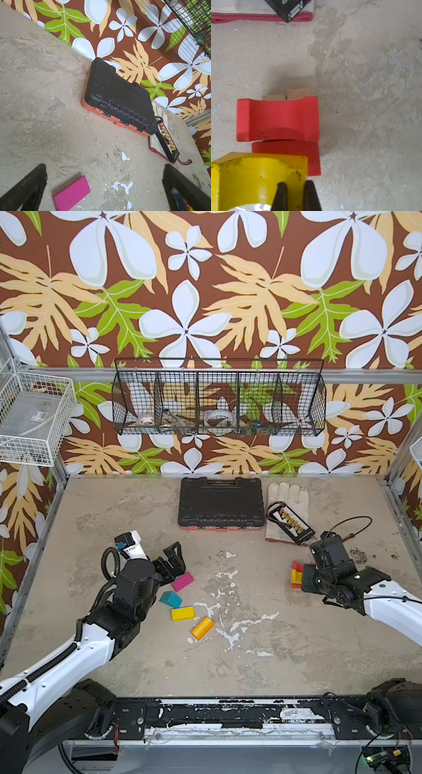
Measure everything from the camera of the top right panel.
If you stretched a string from the spot at (328, 65) straight to the red block at (313, 158), how long would it be (centimetres)? Reply in plain English.
They're about 9.2 centimeters apart.
Say whether the spot at (406, 113) sits closer to the lens than the red block at (313, 158) does. Yes or no?
no
How far does the camera sit from the spot at (328, 65) (centimetres)? Reply in plain English.
Maybe 18.2 centimeters.
Which one is more distant from the lens: the spot at (223, 99) or the red arch at (276, 120)? Reply in plain English.
The spot at (223, 99) is further away.
How long would a straight line from the spot at (406, 113) to the spot at (243, 31) be (centimetres)? Reply in plain English.
Straight line: 19.5 centimeters.
Work out how far the spot at (311, 58) is from the camera's viewpoint. (Unit: centimetres) Reply in plain English.
The depth is 18.2 centimeters.
What's the as-the-crow-flies distance from the spot at (416, 28) to the red arch at (276, 120) (centimetres)? Reply in plain English.
roughly 17.3 centimeters
Tell me the distance from the viewpoint to the spot at (416, 28). (Unit: centimetres) Reply in plain English.
Roughly 19.1 centimeters from the viewpoint.
